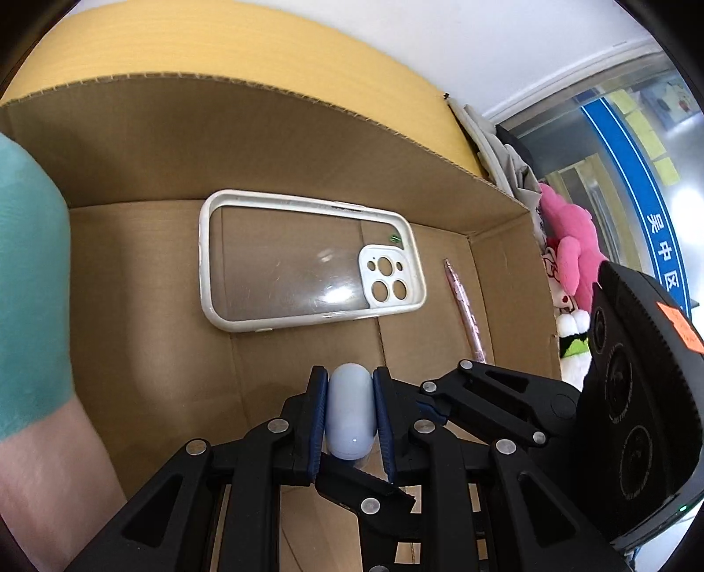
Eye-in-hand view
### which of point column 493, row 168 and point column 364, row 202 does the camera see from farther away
Point column 493, row 168

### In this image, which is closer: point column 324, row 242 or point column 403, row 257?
Point column 324, row 242

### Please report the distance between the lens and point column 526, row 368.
9.5 inches

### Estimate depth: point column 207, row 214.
4.7 inches

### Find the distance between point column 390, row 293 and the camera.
7.4 inches

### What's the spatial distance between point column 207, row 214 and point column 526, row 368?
12.2 inches

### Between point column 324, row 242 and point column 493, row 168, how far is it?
16.1 inches

